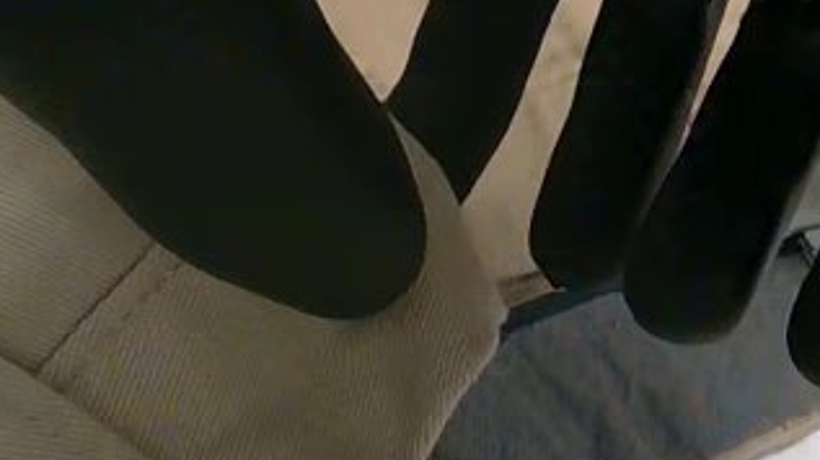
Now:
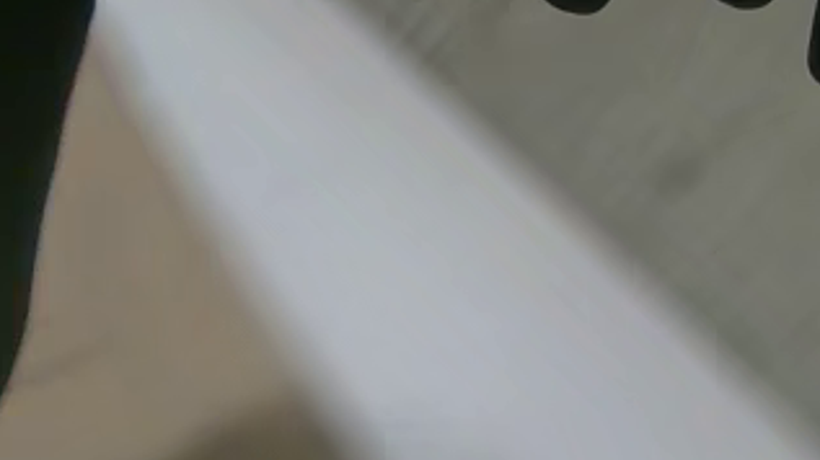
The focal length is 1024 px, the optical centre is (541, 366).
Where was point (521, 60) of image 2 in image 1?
out of view
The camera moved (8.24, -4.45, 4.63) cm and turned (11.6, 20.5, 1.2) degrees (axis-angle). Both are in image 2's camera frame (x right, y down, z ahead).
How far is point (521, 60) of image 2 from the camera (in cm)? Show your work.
Same point in image 1: out of view, so can't triangulate
Depth ≈ 66.6 cm
